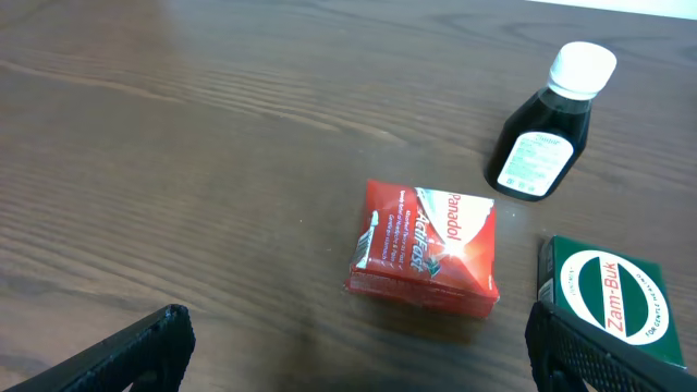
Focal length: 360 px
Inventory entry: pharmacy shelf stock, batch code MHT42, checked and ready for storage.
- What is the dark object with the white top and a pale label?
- It is a small dark bottle with a white cap.
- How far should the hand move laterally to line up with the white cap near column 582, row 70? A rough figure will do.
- 13 cm to the right
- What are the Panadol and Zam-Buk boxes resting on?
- They are resting on a brown wood-grain surface.
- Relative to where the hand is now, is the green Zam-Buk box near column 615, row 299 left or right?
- right
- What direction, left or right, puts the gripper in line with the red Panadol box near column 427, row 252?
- right
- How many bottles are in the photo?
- There is one bottle.
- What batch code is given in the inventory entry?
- MHT42
